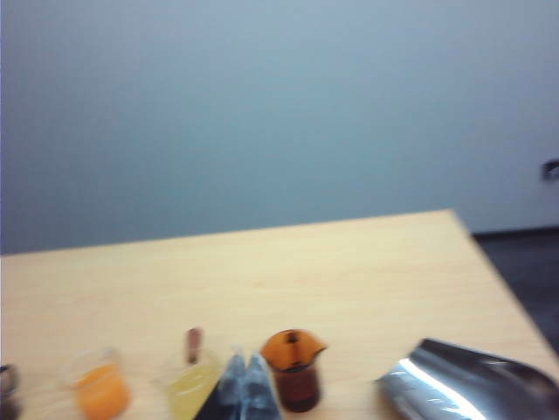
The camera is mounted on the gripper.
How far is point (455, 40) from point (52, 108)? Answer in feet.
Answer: 5.4 feet
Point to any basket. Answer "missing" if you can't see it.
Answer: missing
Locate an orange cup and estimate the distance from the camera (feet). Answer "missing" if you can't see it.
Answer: (100, 387), 1.4 feet
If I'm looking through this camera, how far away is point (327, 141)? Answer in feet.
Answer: 5.5 feet
